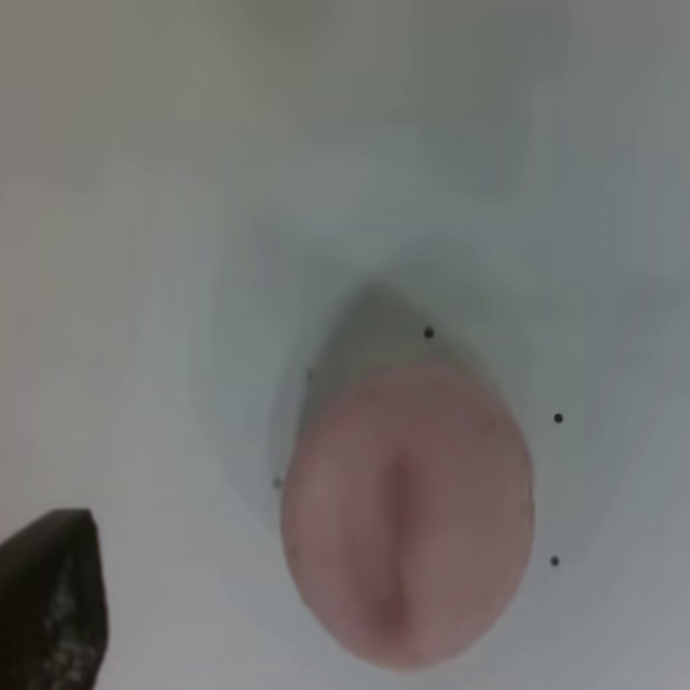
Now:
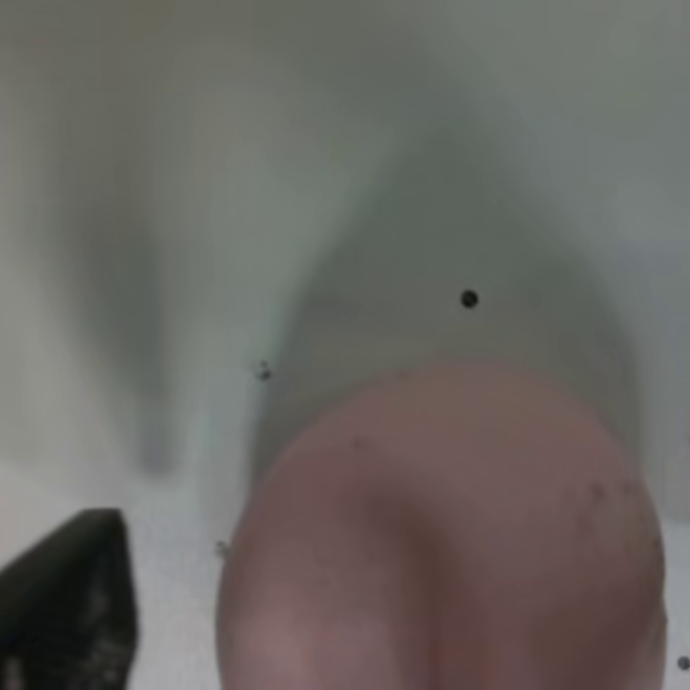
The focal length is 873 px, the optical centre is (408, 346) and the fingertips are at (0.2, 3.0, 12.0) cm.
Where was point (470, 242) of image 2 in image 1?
[431, 300]
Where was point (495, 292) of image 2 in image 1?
[444, 329]
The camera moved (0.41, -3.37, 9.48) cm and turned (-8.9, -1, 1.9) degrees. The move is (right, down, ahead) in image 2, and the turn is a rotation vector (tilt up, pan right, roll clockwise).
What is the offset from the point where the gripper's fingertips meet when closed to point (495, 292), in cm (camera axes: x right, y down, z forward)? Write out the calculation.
Same point in image 1: (444, 329)
Lens distortion: small
Without the rotation = (444, 329) rotated by (8.9, 1, -1.9) degrees = (457, 190)
Shift in y = 190 - 292 = -102 px
Pixels from centre = 190 - 346 = -156 px
Depth = (focal length · move down - pixels from centre · move ahead) / shift = (873 · (-3.37) - (-156) · 9.48) / (-102) = (-2942.01 - (-1478.88)) / (-102) = -1463.13 / (-102) = 14.3 cm
Right of the camera = (x - centre x) · depth / focal length = (495 - 408) · 14.3 / 873 = 1.4 cm
Down from the camera = (y - centre y) · depth / focal length = (292 - 346) · 14.3 / 873 = -0.9 cm
Offset = (right, down, depth) - fingertips = (1.4, -0.9, 14.3) - (0.2, 3.0, 12.0) = (1.2, -3.9, 2.3) cm
Is that point where the fingertips would close? no
